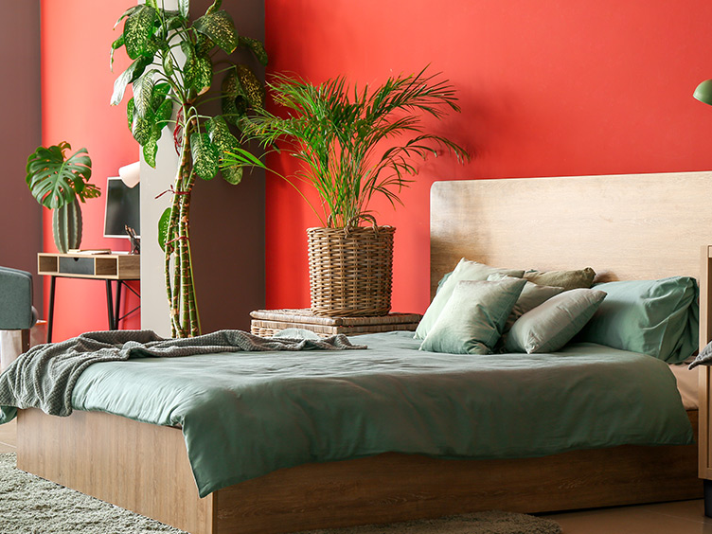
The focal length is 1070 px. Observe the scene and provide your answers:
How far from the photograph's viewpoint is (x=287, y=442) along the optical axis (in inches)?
109

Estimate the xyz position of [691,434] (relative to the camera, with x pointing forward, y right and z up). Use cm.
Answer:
(342, 106, -53)

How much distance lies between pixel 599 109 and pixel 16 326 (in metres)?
3.77

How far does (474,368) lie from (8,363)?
15.3 ft

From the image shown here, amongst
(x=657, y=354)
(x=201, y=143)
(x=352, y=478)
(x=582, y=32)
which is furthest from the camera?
(x=201, y=143)

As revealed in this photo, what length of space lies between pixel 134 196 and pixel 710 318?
4.64 metres

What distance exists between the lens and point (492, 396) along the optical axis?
123 inches

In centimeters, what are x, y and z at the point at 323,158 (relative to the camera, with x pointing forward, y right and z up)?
(479, -15, 49)

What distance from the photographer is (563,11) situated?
4.38m

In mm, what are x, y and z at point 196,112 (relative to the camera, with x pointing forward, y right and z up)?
(5590, -837, 813)

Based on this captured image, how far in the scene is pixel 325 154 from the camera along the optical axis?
15.8 ft

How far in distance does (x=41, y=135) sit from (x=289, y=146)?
323 cm

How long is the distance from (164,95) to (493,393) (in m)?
3.12

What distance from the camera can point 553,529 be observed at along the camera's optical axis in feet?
9.86

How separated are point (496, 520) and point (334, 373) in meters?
0.62

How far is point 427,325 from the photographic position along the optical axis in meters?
4.10

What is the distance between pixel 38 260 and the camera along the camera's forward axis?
300 inches

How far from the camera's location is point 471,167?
4.81 metres

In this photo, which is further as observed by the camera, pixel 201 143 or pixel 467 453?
pixel 201 143

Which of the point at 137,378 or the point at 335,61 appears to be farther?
the point at 335,61

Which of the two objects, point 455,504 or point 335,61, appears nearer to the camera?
point 455,504

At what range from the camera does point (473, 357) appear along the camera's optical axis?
11.7 feet

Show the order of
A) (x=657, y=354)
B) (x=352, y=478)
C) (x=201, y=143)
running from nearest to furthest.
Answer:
1. (x=352, y=478)
2. (x=657, y=354)
3. (x=201, y=143)
